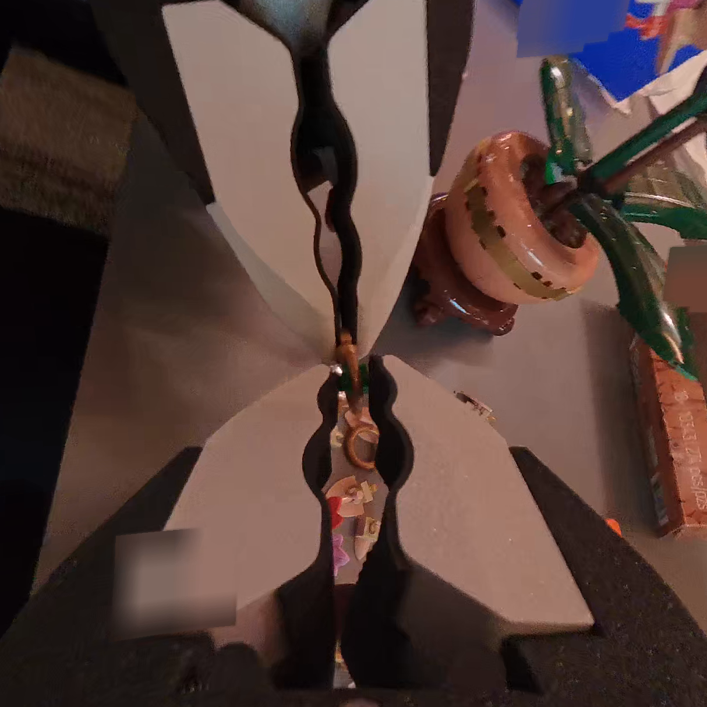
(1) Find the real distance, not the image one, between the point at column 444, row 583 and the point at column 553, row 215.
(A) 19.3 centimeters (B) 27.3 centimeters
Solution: (A)
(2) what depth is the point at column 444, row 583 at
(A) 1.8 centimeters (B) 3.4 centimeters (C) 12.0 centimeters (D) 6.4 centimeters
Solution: (D)
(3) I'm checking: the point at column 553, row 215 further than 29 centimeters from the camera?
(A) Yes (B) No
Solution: (B)
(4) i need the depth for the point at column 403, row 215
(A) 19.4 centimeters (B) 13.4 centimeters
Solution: (B)
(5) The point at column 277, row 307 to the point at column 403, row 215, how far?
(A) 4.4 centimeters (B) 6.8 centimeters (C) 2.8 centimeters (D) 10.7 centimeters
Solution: (A)
